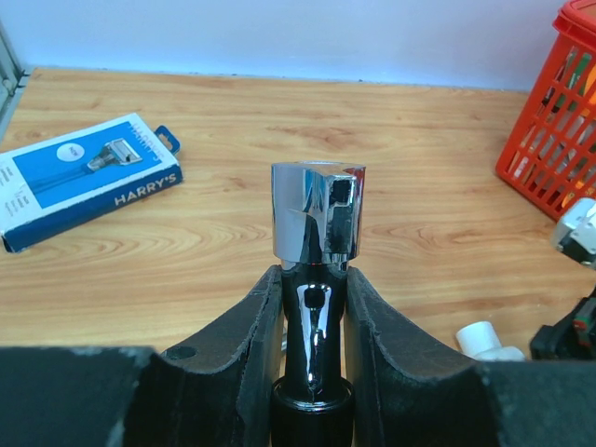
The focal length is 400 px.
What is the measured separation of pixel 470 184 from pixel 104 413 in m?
0.610

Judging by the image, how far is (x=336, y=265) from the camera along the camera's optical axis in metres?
0.124

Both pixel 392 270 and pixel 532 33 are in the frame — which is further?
pixel 532 33

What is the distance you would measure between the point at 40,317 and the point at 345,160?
40.3cm

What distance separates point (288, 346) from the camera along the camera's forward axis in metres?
0.119

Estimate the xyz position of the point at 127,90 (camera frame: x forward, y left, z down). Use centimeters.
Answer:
(60.9, 25.3, -19.7)

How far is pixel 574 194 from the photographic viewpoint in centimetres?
50.5

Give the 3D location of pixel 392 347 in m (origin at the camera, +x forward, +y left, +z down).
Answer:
(0.079, -0.019, 0.025)

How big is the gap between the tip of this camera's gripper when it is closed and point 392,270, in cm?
33.3

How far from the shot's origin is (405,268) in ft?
1.532

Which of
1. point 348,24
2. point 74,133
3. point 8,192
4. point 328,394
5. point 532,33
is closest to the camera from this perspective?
point 328,394

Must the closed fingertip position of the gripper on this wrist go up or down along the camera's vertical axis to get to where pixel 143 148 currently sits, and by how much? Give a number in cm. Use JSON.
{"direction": "up", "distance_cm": 10.9}

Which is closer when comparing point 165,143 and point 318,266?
point 318,266

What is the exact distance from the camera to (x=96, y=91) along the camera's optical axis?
1.967 feet

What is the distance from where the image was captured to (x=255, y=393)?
74mm

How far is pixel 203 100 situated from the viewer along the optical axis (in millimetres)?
620

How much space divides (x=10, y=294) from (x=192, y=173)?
231mm

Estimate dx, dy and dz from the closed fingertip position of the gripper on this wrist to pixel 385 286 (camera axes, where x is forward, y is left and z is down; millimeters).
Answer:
(299, -92, 52)

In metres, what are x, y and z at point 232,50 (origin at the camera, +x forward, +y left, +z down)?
(0.664, 0.107, -0.283)

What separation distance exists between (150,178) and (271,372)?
0.414 metres

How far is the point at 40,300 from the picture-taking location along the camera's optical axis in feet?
1.290

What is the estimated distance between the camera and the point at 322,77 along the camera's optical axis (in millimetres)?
726

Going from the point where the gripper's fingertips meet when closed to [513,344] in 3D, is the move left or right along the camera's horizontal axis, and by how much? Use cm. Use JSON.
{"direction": "right", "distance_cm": 22.8}

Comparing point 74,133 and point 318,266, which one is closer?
point 318,266

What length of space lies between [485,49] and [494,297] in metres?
0.501

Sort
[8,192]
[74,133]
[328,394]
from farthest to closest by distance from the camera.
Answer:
[74,133] > [8,192] > [328,394]

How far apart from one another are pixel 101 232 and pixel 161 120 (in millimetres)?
203
